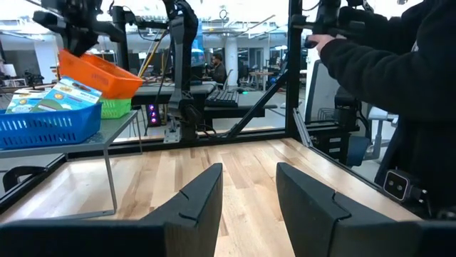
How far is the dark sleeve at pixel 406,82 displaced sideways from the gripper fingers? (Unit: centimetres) Right by 27.1 centimetres
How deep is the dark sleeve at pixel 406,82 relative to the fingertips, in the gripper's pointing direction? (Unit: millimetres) Around 274 millimetres
